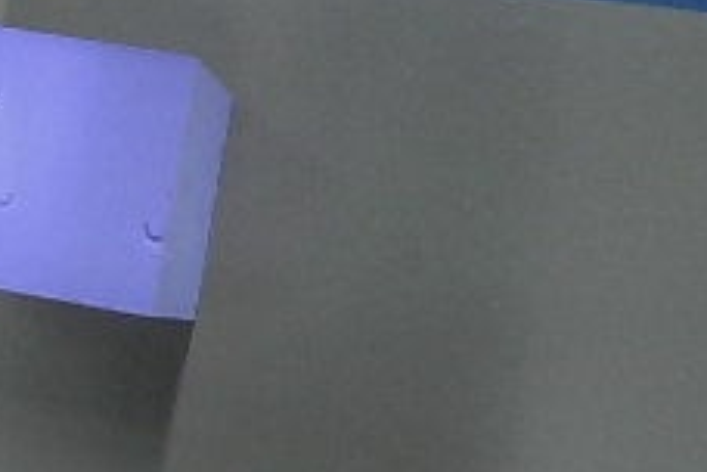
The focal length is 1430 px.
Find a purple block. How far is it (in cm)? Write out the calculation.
Position in the image: (72, 150)
Edge pixels: (46, 295), (88, 41)
Apparent size = √((88 - 46)² + (295 - 41)²) = 257 px
Real size ≈ 5.9 cm
Depth = focal length × real size / apparent size = 1430 × 5.9 / 257 = 32.8 cm
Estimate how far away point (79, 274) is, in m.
0.322
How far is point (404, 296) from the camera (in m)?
0.371
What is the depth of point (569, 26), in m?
0.374
